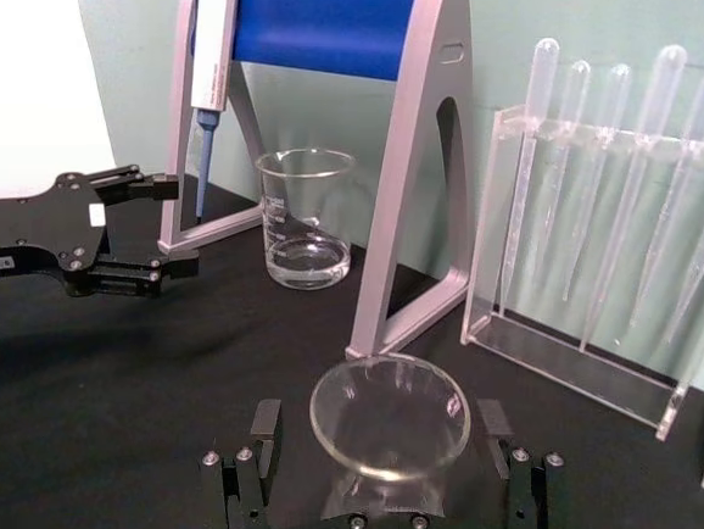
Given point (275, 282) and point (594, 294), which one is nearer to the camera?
point (594, 294)

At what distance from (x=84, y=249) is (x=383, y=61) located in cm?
22.4

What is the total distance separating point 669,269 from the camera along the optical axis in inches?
13.41

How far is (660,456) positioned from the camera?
0.298 meters

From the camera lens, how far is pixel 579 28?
12.92 inches

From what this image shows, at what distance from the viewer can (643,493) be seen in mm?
276

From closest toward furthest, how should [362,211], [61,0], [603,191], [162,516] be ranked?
1. [162,516]
2. [603,191]
3. [362,211]
4. [61,0]

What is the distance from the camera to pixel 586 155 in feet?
1.135

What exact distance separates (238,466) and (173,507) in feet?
0.543

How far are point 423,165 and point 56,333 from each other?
0.356m

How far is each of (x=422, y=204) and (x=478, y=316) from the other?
132mm

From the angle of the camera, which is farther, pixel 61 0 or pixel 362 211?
pixel 61 0

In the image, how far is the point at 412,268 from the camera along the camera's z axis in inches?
20.18

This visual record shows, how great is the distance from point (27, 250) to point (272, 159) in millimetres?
251

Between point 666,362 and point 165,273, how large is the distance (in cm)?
37.1

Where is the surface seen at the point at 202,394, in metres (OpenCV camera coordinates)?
(-0.107, 0.093, 0.343)

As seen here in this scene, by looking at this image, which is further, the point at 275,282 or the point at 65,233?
the point at 275,282

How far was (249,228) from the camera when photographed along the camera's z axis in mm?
598

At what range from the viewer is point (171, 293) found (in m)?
0.461

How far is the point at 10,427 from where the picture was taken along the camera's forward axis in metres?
0.316

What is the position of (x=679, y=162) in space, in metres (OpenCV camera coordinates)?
(0.184, -0.057, 0.266)

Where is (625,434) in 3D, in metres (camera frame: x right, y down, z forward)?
(0.181, 0.113, 0.313)

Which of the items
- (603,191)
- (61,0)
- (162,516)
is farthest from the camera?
(61,0)
